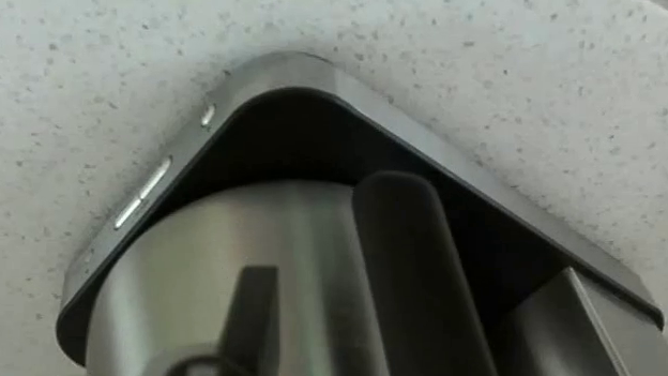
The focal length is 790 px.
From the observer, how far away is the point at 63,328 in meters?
0.326

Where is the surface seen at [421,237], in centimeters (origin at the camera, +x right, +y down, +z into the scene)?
(2.6, 1.5, 23.6)

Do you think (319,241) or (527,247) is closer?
(319,241)

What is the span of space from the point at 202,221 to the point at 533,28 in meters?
0.151

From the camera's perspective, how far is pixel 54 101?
303 mm

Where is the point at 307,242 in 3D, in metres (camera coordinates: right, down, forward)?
(-0.009, 0.019, 0.275)

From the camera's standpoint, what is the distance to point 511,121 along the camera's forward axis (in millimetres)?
343

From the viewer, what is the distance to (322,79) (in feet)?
0.935

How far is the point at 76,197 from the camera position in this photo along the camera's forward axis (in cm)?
33.3

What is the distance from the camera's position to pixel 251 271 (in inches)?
5.90

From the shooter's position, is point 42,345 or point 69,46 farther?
point 42,345

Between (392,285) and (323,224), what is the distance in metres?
0.065

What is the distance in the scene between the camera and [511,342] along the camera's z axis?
361mm

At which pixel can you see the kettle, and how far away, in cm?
(319, 286), 26.0 cm

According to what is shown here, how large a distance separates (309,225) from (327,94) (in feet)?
0.154

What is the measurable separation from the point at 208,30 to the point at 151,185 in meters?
0.064

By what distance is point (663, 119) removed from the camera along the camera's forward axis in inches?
13.98

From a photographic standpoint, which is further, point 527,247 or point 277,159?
point 527,247
